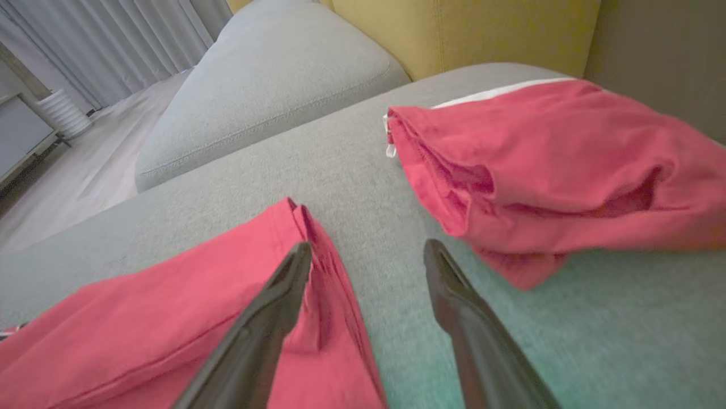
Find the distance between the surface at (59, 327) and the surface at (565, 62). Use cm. around 70.6 centimetres
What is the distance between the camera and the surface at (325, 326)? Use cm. around 13.5 centimetres
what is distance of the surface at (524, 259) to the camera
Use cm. around 12.4 centimetres
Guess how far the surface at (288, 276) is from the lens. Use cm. around 8.8 centimetres
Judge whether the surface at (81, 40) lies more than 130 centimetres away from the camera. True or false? true
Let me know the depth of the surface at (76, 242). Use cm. around 27.9 centimetres
